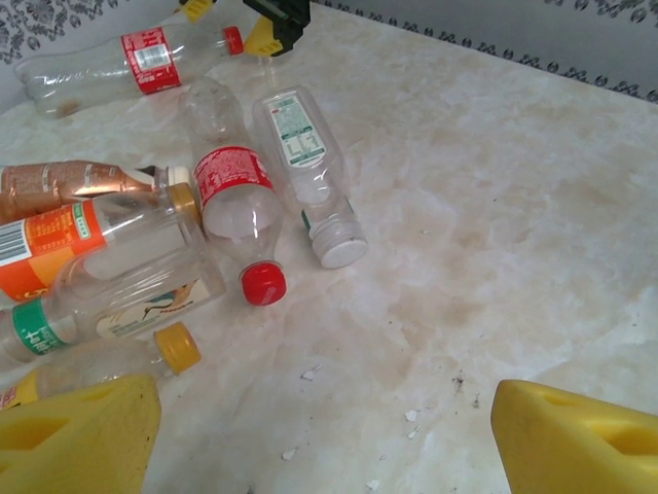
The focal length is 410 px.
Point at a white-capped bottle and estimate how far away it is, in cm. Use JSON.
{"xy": [300, 146], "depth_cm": 32.5}
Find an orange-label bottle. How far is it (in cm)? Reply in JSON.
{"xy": [37, 244], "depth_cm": 28.5}
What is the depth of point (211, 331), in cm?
30.3
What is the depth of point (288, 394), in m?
0.273
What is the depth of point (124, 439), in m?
0.080
